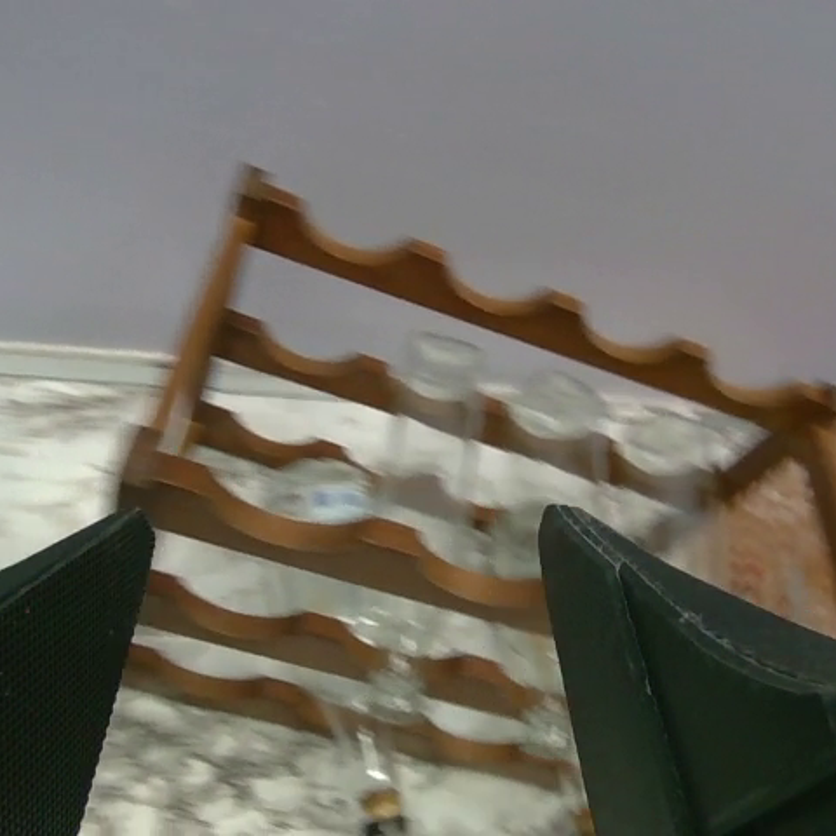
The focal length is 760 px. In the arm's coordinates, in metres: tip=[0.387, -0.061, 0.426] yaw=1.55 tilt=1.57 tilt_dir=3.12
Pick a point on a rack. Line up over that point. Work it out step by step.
Rack: at (370, 552)
Spot straight below the gripper: below the image
Offset right in the image ≈ 0.059 m
Offset up in the image ≈ 0.090 m
Image right, in the arm's axes = (cos(yaw), sin(yaw)) = (cos(1.55), sin(1.55)) = (0.021, 1.000)
Image up, in the arm's axes = (-sin(yaw), cos(yaw)) = (-1.000, 0.021)
Move = offset right × image right + offset up × image up = 0.059 × (0.021, 1.000) + 0.090 × (-1.000, 0.021) = (-0.089, 0.061) m
New position = tip + move = (0.387, -0.061) + (-0.089, 0.061) = (0.298, 0.000) m
Length of the move = √((-0.089)² + 0.061²) = 0.108 m
Lined up before moving (within 0.02 m)? 0.108 ≥ 0.02, so no
